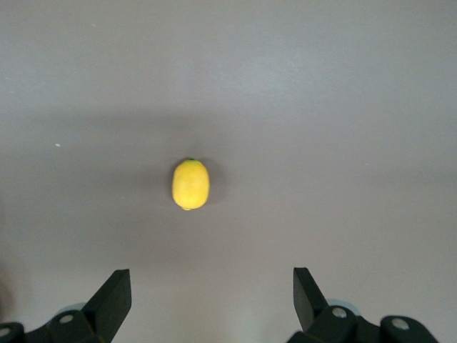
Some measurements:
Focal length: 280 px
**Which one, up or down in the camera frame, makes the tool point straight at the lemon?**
up

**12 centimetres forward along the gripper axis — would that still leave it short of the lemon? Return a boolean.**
true

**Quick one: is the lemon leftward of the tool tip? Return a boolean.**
true

